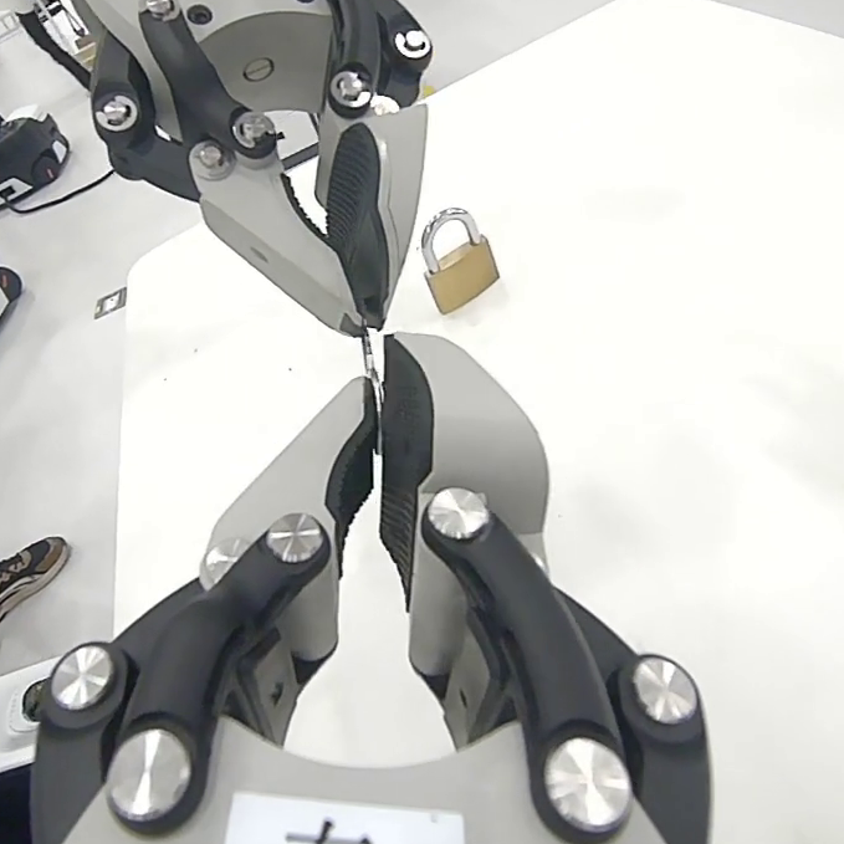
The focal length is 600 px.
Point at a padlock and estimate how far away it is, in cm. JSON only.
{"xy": [466, 269], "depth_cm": 36.4}
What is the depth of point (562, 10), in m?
2.451
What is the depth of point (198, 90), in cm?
13.2
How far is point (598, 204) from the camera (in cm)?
38.7
